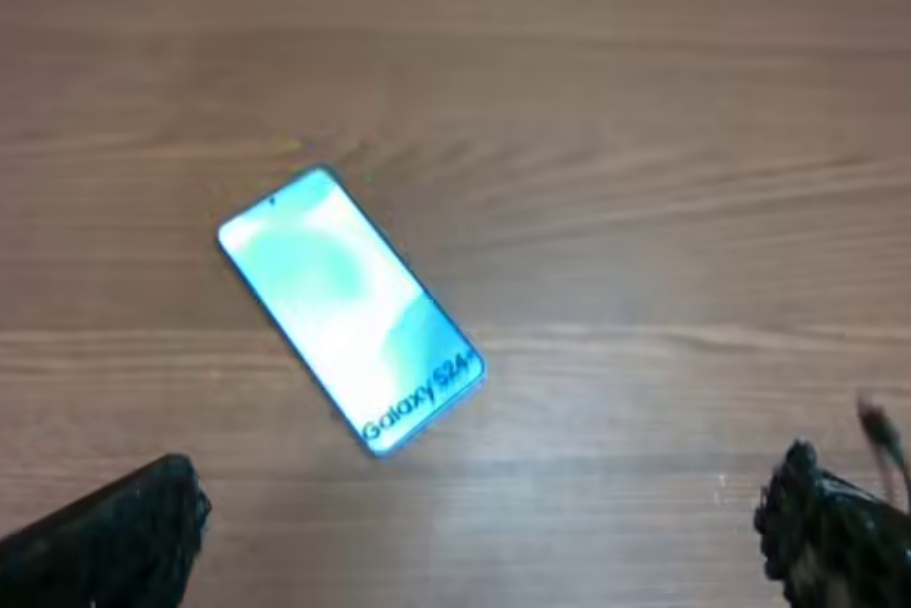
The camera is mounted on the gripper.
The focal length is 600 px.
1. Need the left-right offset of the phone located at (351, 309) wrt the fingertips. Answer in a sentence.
The side-to-side move that centers the gripper on the phone located at (351, 309) is 7.5 cm left.
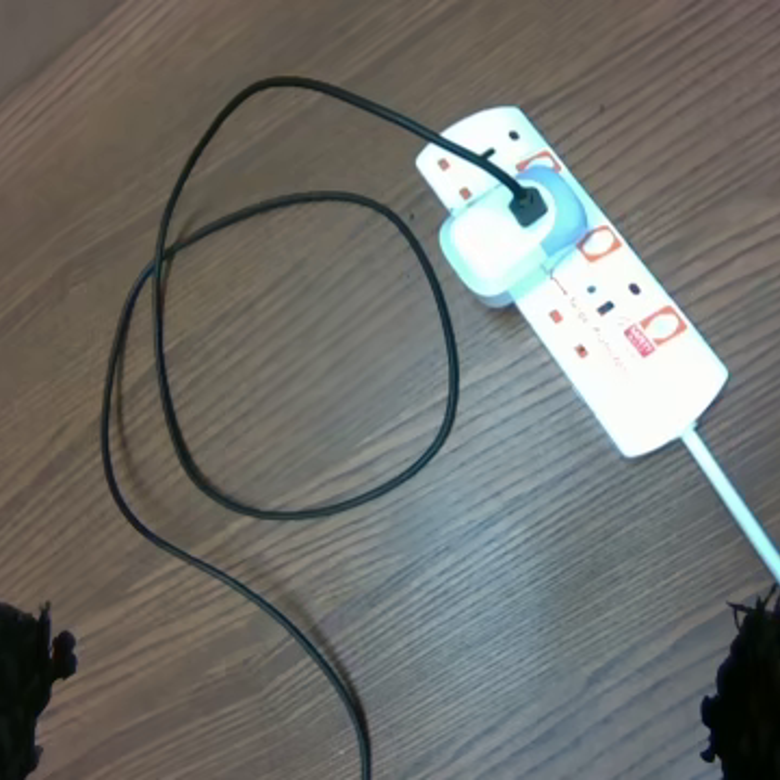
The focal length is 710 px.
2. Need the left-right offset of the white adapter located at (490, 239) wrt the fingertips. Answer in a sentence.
The side-to-side move that centers the gripper on the white adapter located at (490, 239) is 4.7 cm right.
